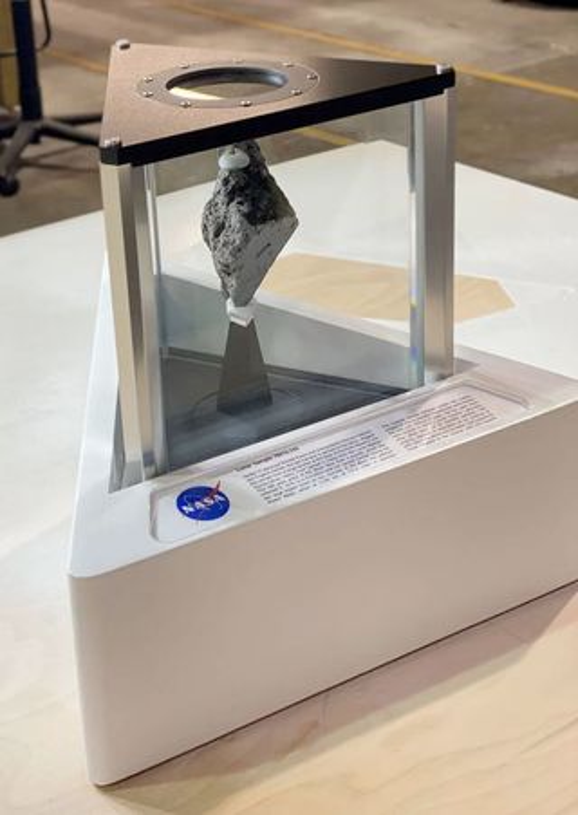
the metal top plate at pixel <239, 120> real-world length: 16.5 cm.
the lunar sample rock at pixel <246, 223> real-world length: 8.9 cm.
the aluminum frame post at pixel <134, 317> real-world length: 14.5 cm.
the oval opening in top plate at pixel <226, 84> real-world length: 5.9 cm.
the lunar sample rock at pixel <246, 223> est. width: 4.7 cm.
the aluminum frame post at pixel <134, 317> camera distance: 90.4 cm.
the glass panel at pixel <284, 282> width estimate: 13.6 cm.
